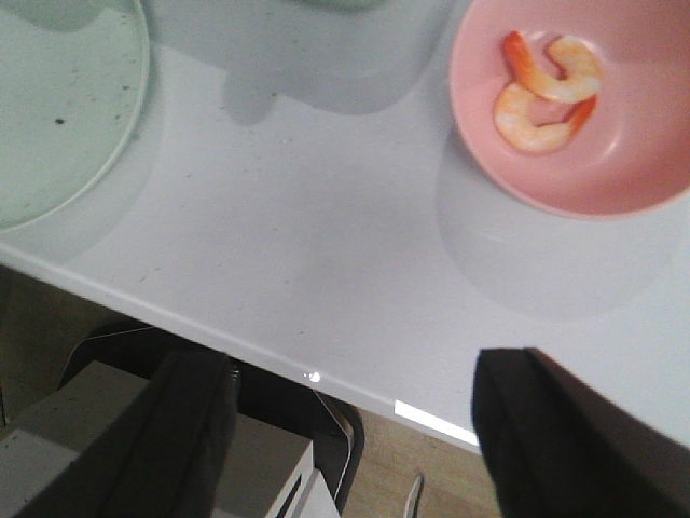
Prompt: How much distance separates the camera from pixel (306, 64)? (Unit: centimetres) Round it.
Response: 31 centimetres

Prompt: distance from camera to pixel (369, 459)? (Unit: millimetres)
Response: 1085 millimetres

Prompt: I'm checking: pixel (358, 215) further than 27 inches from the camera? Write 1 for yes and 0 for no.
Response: 0

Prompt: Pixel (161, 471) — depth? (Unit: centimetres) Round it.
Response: 8 centimetres

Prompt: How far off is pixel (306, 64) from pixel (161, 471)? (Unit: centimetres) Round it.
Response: 27 centimetres

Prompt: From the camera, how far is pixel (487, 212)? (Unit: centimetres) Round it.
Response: 30 centimetres

